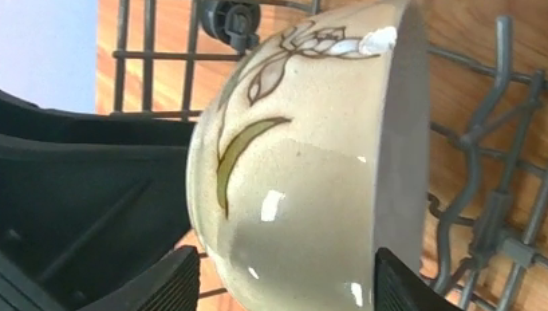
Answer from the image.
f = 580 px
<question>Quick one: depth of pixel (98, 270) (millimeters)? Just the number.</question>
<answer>203</answer>
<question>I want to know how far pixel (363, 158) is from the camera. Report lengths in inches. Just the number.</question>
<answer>5.2</answer>
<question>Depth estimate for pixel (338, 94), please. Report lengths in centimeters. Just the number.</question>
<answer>13.8</answer>
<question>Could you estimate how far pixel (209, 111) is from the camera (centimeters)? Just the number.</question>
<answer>16.4</answer>
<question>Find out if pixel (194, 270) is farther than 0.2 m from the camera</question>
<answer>nope</answer>
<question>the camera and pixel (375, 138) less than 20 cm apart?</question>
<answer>yep</answer>
